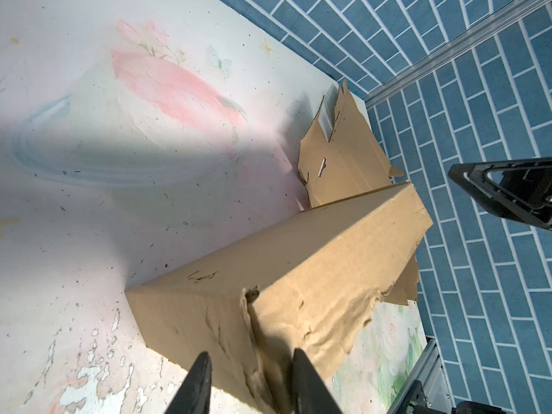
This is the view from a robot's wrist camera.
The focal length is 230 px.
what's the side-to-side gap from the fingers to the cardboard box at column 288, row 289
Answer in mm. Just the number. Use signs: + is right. 17
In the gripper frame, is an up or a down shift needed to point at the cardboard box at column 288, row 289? up
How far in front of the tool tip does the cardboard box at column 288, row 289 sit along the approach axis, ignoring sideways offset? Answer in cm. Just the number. 1.2
